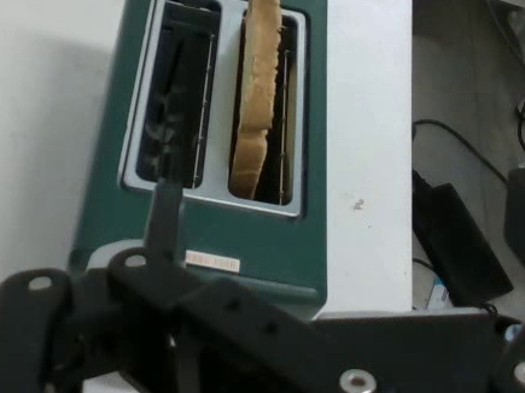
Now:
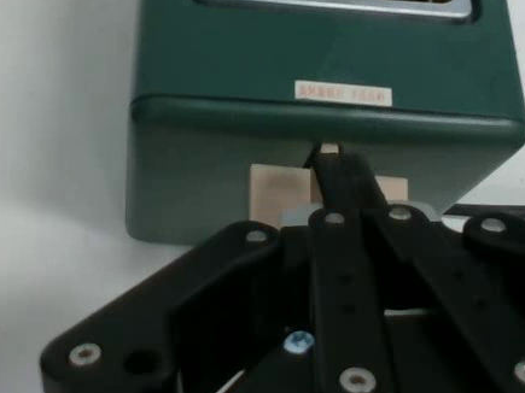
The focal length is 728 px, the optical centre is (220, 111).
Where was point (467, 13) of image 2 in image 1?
[297, 214]
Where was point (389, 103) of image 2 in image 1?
[237, 270]
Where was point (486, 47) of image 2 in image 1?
[307, 238]
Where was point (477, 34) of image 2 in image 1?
[302, 228]
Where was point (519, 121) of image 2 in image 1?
[320, 290]
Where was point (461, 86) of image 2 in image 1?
[286, 262]
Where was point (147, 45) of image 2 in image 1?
[87, 215]
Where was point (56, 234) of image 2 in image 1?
out of view
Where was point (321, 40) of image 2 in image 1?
[201, 223]
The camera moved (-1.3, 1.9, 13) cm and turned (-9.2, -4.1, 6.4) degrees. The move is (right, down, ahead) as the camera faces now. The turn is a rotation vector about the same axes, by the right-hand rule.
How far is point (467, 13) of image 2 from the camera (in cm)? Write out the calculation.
In image 1: (297, 214)
Lens distortion: small
Without the rotation = (297, 214) rotated by (9.2, 4.1, -6.4) degrees = (354, 85)
Parallax in x = 354 − 467 = -113 px
Pixels from centre = 354 − 220 = 134 px
Depth = (focal length × move right − pixels from centre × move ahead) / parallax = (728 × (-1.3) − 134 × 13) / (-113) = (-946.4 − 1742) / (-113) = -2688.4 / (-113) = 23.8 cm
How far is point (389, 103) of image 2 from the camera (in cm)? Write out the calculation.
In image 1: (237, 270)
Lens distortion: small
Without the rotation = (237, 270) rotated by (9.2, 4.1, -6.4) degrees = (299, 146)
Parallax in x = 299 − 389 = -90 px
Pixels from centre = 299 − 220 = 79 px
Depth = (focal length × move right − pixels from centre × move ahead) / parallax = (728 × (-1.3) − 79 × 13) / (-90) = (-946.4 − 1027) / (-90) = -1973.4 / (-90) = 21.9 cm
